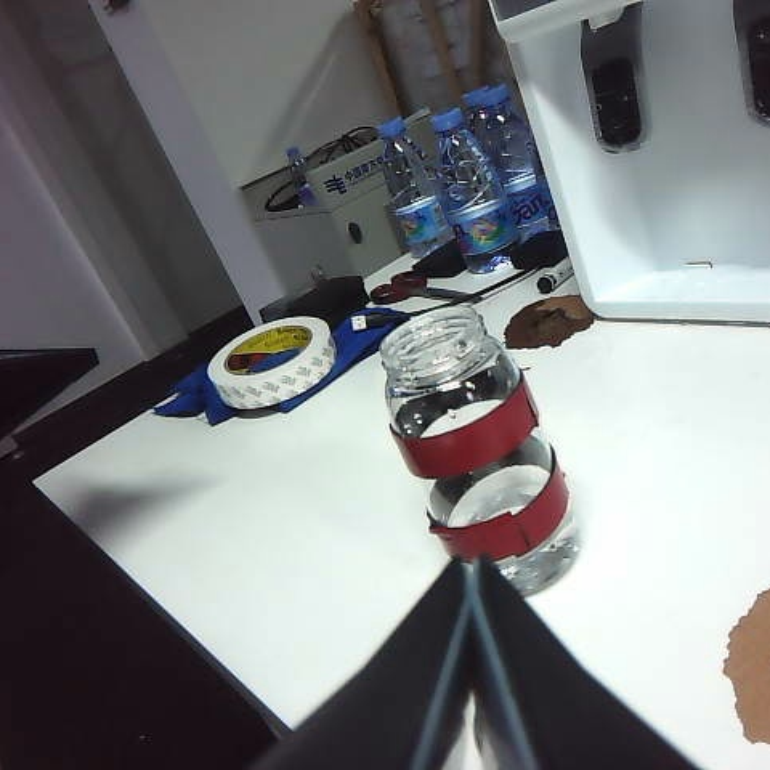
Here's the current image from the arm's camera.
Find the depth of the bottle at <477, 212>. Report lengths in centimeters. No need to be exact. 74 centimeters
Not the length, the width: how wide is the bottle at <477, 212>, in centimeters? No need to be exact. 6 centimeters
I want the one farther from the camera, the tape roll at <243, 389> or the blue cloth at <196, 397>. The blue cloth
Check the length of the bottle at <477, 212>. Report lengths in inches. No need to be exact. 6 inches
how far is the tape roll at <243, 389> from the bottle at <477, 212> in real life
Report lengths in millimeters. 292 millimeters
